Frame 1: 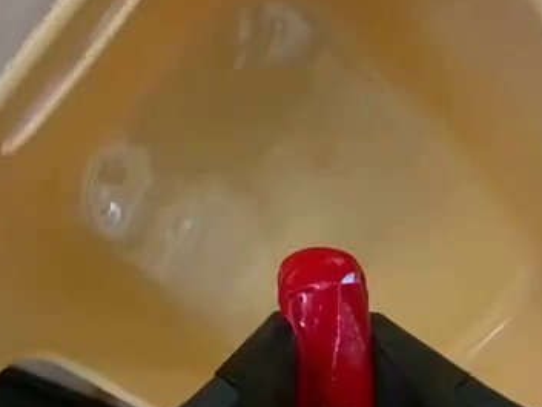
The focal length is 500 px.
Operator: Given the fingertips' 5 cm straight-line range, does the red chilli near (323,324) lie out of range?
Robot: No.
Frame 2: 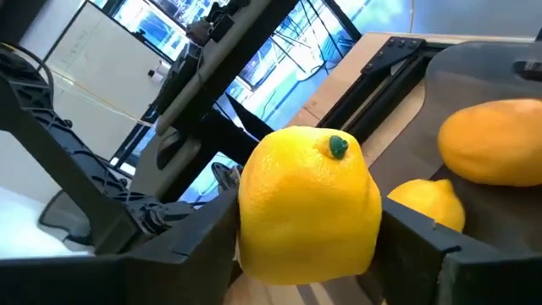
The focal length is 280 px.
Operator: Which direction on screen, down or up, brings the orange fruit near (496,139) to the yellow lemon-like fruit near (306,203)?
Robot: Down.
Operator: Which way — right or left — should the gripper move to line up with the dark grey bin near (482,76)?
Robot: Right.
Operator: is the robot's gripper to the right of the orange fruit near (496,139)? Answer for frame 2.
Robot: No.
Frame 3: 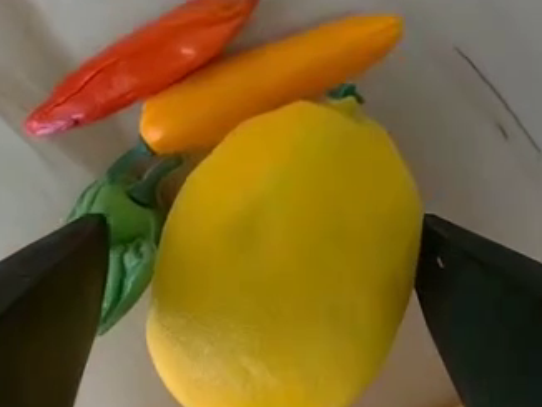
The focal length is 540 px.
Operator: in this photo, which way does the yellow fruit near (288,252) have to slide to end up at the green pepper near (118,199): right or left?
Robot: Left.
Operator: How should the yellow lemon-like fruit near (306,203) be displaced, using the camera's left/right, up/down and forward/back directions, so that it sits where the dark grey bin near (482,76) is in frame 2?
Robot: 14.1 cm to the right / 7.0 cm up / 11.8 cm forward.
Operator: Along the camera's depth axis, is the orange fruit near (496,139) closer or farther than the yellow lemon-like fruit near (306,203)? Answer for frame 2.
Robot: Farther.
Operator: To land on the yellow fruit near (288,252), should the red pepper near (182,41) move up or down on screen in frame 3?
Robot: Down.
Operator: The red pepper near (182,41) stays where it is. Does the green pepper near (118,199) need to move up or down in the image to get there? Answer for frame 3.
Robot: Up.
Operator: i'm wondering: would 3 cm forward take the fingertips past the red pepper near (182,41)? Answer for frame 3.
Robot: Yes.
